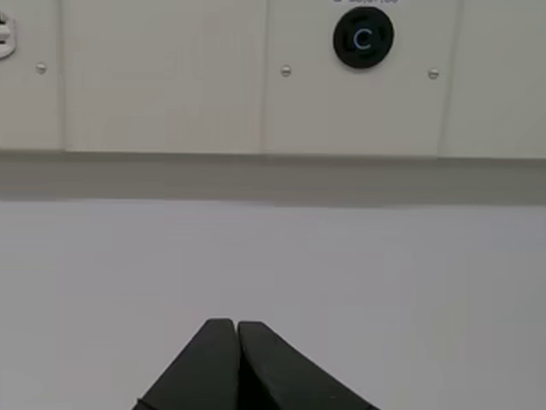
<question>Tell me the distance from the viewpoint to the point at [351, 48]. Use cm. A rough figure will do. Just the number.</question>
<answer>42</answer>
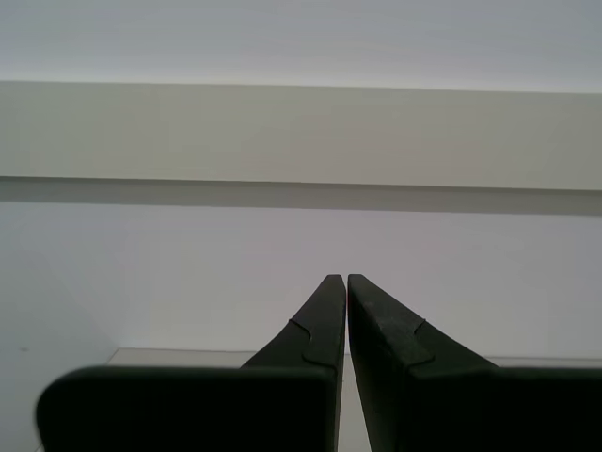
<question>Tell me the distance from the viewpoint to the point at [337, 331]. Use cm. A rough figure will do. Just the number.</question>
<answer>7</answer>
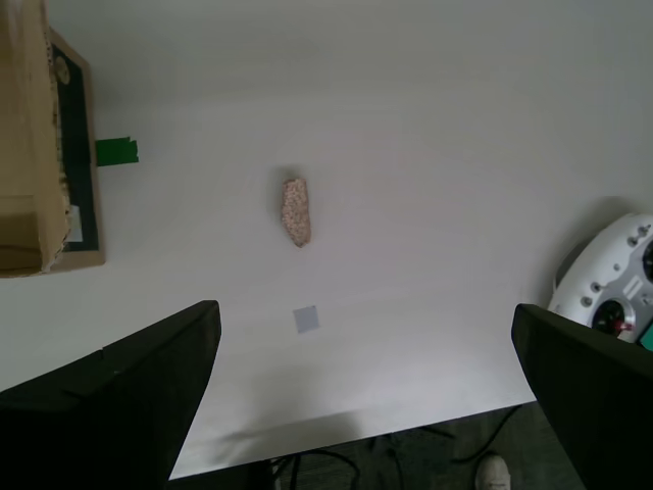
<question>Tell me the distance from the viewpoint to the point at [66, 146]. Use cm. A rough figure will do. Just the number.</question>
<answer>31</answer>
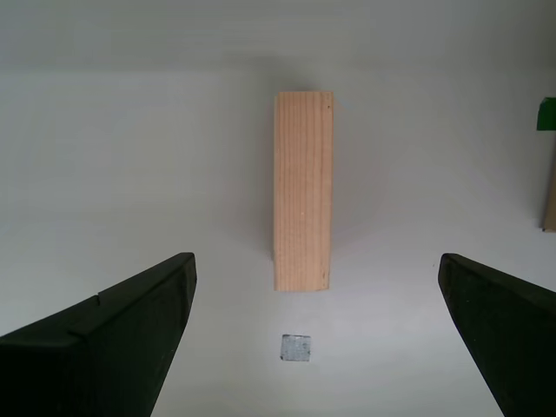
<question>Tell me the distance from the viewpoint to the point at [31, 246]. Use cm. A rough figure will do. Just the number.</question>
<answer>28</answer>
